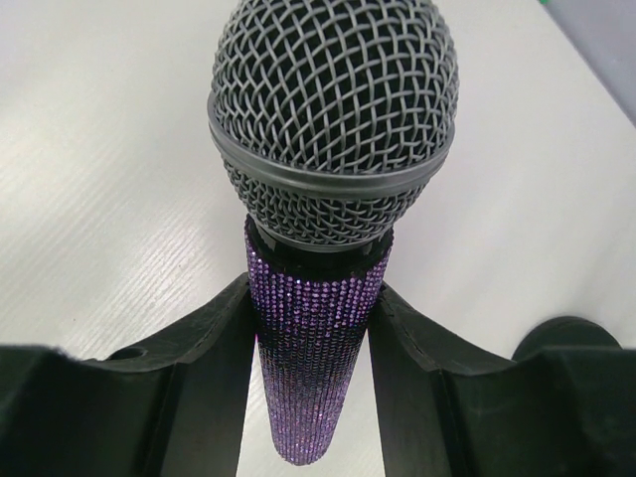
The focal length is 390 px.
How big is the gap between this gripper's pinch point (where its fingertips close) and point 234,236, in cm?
12.1

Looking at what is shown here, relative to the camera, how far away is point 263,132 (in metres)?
0.070

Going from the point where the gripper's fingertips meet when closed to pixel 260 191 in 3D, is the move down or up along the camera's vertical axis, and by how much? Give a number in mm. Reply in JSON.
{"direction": "up", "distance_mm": 27}

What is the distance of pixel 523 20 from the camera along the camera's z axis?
293 millimetres

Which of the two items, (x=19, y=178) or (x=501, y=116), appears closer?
(x=19, y=178)

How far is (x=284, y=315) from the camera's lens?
0.363ft

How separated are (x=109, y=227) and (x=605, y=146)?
380mm

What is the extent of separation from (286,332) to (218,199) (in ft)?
0.515

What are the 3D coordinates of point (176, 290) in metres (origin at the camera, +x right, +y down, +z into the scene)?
(-0.092, 0.034, 0.251)

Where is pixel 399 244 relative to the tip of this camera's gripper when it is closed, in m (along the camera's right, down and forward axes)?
(0.061, -0.013, 0.133)

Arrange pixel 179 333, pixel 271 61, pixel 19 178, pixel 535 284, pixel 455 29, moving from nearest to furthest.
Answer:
pixel 271 61, pixel 179 333, pixel 19 178, pixel 455 29, pixel 535 284

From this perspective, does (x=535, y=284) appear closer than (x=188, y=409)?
No

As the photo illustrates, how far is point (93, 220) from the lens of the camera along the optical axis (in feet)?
0.778

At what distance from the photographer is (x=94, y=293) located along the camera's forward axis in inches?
9.45

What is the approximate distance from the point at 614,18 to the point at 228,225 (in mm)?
324

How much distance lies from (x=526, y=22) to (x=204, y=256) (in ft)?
0.967

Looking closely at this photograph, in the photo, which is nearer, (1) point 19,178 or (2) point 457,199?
(1) point 19,178

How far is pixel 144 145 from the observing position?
0.241m

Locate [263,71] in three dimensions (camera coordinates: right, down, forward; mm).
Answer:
(-10, -29, 66)

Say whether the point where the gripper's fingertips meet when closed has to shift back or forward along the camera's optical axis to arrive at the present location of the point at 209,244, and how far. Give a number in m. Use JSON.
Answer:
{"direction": "forward", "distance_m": 0.104}

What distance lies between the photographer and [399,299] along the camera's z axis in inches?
4.62

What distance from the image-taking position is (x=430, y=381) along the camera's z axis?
2.48 inches

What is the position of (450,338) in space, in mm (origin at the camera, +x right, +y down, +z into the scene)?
(30, 23, 87)

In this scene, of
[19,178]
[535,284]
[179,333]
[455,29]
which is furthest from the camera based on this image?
[535,284]

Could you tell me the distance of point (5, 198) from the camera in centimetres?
22.6

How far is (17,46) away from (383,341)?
0.263m

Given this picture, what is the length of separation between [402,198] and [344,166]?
0.016 meters
